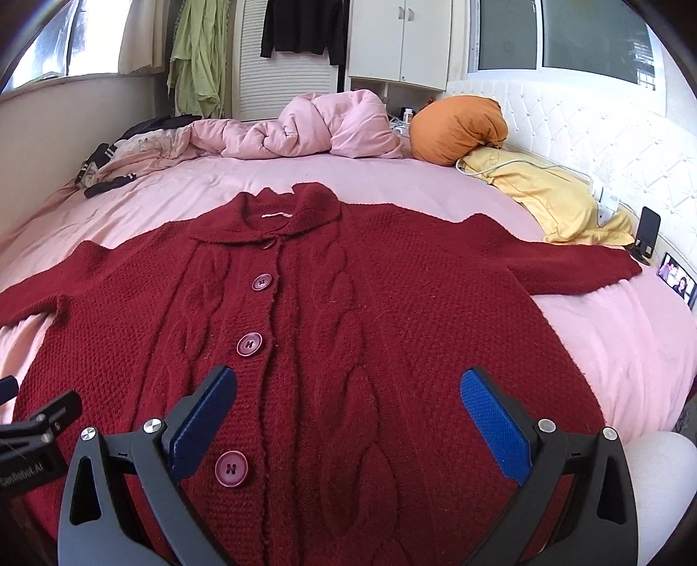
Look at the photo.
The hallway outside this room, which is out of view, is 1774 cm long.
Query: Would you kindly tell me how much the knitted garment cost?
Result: I can't tell from the photo
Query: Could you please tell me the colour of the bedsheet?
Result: Light pink
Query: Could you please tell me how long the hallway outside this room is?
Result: The hallway outside this room is 1774 cm long.
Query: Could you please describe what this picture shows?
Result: A dark red buttoned knitted cardigan is spread out on a bed with bunched-up bedding and pillows behind it, and gripper jaws with blue pads are in the foreground.
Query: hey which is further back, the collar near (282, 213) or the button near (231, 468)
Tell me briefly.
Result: The collar is the more distant one.
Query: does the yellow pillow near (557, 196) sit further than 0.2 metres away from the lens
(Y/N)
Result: Y
